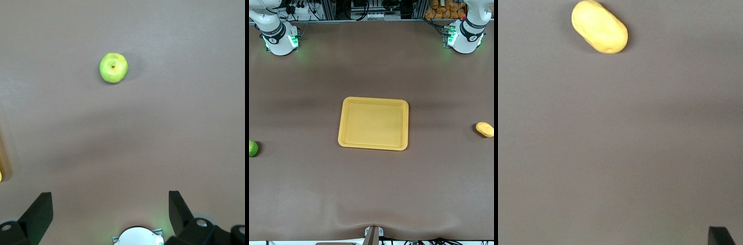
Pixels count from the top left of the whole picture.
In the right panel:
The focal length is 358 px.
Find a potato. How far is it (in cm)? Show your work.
Pixel: (600, 28)
Edge pixels: (576, 4), (622, 50)
Apparent size = sqrt((622 - 576)**2 + (50 - 4)**2) = 65 px
Real size ~ 9.2 cm
Distance = focal length * real size / apparent size = 358 * 9.2 / 65 = 50.7 cm
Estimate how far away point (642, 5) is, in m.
0.541
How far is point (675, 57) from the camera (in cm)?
56.8
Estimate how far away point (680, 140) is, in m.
0.614
